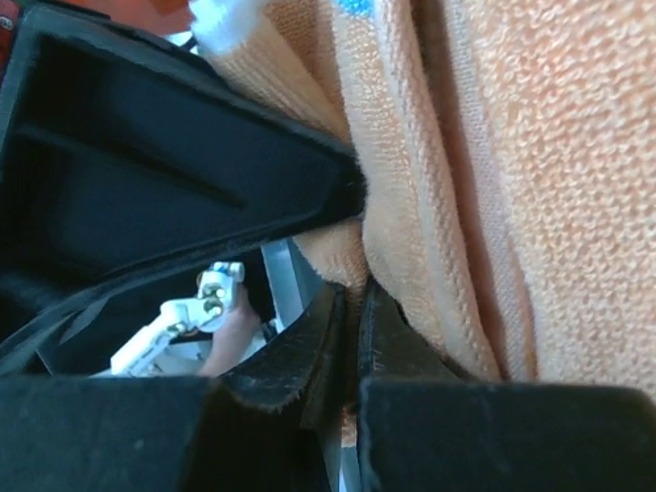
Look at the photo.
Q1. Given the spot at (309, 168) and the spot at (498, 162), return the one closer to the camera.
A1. spot at (498, 162)

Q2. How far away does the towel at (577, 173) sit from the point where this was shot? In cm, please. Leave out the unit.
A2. 6.9

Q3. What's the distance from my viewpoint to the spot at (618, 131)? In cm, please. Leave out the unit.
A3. 6.2

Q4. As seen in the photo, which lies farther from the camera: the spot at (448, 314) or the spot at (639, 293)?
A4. spot at (448, 314)

